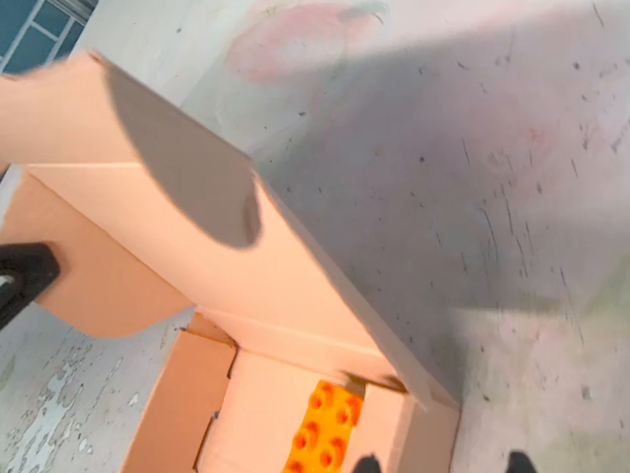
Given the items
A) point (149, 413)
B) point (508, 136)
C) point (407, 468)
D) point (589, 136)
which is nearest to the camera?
point (407, 468)

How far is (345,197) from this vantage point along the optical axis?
1.015ft

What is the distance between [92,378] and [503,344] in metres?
0.31

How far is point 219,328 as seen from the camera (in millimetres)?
300

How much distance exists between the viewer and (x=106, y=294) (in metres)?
0.27

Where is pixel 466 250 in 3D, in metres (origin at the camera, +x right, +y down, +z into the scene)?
(0.075, 0.007, 0.240)

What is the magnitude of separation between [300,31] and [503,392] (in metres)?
0.32

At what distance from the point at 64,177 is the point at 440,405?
167 millimetres

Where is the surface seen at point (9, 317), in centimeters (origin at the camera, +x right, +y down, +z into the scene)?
(-11.9, 2.9, 24.5)

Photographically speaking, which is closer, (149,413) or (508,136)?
(508,136)

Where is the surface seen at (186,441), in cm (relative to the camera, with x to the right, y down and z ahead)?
(-6.1, 9.7, 29.1)

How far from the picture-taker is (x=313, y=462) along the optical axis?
0.765 ft

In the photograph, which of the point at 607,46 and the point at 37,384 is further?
the point at 37,384

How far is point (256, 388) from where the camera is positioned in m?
0.29

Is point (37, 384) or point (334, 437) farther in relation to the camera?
point (37, 384)

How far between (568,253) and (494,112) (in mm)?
89

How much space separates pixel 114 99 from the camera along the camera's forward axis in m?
0.11

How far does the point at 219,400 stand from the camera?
11.87 inches

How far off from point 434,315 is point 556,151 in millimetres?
95

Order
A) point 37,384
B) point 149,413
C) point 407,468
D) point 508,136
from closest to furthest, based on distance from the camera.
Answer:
1. point 407,468
2. point 508,136
3. point 149,413
4. point 37,384

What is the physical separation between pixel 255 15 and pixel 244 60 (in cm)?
5.2

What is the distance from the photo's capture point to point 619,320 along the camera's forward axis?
181 millimetres

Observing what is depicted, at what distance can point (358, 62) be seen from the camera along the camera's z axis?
0.35 m
